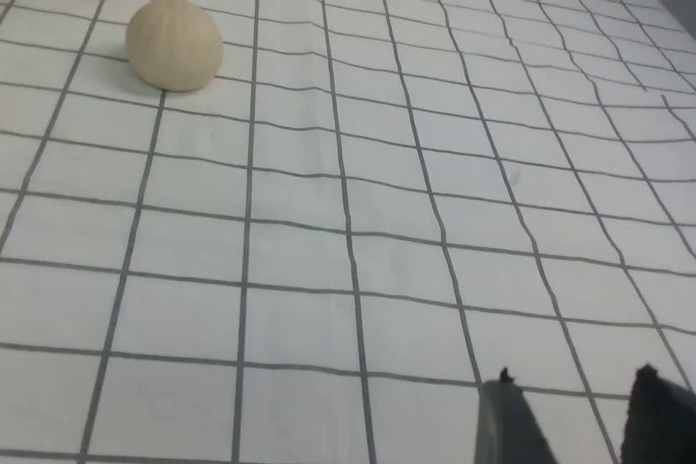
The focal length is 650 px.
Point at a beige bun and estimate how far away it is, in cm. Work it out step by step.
Position in the image: (175, 44)
Endpoints: (126, 45), (223, 45)
Apparent size = 223 − 126 = 97 px
Physical size ≈ 5.1 cm
Distance = focal length × physical size / apparent size = 650 × 5.1 / 97 = 34.2 cm
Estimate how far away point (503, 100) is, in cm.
42.4
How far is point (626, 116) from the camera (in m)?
0.440
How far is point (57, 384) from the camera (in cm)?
22.5
